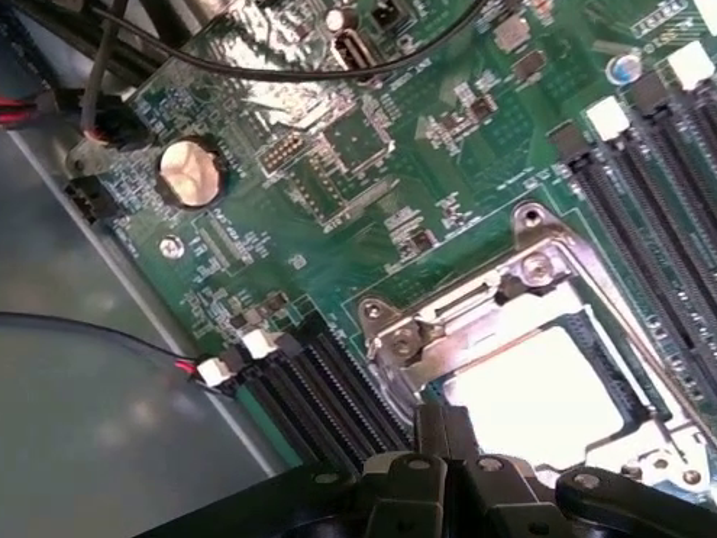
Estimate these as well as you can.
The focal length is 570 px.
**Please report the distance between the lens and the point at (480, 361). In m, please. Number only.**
0.168

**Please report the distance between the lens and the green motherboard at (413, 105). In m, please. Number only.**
0.158

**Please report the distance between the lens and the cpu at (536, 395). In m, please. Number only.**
0.165

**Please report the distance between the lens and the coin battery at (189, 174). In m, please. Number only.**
0.178

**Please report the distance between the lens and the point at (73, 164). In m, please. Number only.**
0.195

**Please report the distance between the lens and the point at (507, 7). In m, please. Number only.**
0.142

